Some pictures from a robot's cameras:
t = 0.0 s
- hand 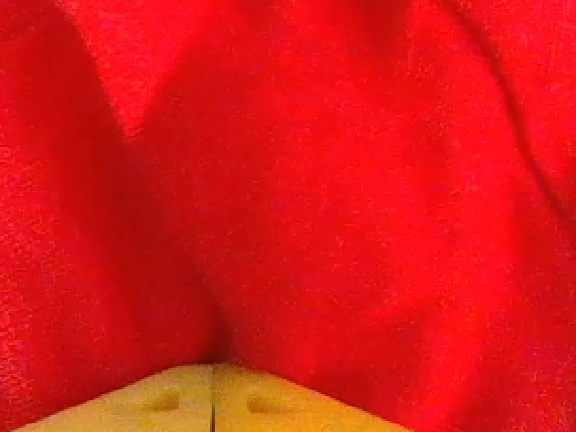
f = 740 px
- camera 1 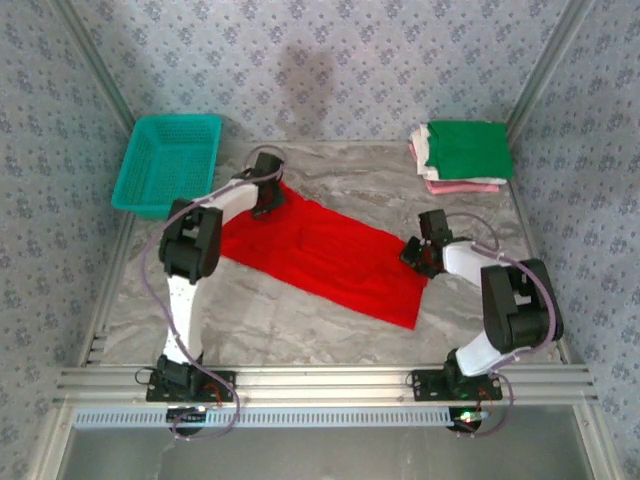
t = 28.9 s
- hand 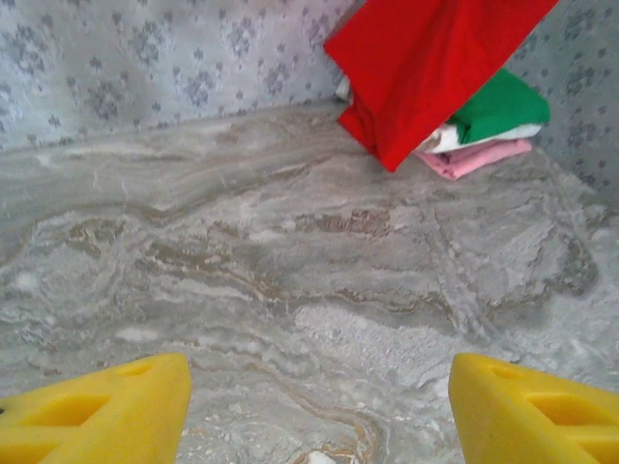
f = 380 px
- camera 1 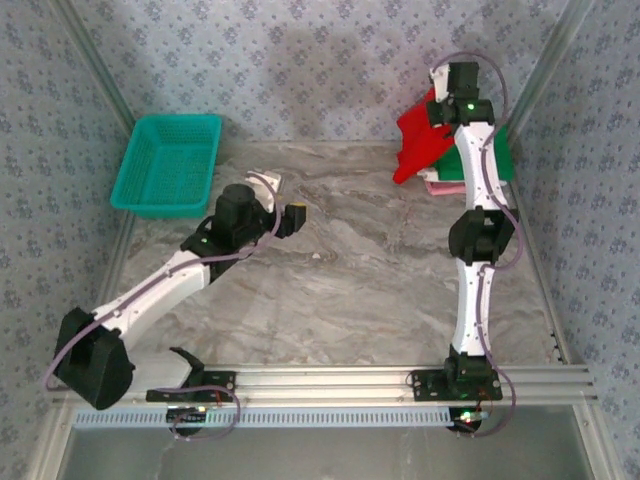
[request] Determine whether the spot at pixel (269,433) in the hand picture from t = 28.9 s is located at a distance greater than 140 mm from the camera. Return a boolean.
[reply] True
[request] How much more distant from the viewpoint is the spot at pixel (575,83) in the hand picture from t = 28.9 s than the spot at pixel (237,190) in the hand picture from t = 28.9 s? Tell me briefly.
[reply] 181 mm behind.
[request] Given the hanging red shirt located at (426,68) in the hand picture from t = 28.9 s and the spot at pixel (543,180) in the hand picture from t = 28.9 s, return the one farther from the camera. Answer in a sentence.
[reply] The farther one is the spot at pixel (543,180) in the hand picture from t = 28.9 s.
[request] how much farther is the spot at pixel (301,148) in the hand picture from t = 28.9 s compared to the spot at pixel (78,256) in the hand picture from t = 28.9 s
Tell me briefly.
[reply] By about 166 mm.
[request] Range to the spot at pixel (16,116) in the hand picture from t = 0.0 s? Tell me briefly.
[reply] Maybe 90 mm.
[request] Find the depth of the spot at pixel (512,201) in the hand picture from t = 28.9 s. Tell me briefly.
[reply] Depth: 532 mm.
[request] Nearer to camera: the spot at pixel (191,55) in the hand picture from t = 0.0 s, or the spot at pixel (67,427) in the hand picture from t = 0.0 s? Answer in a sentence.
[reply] The spot at pixel (67,427) in the hand picture from t = 0.0 s is closer.
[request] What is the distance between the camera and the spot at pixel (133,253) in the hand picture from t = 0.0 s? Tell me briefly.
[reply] Maybe 93 mm.
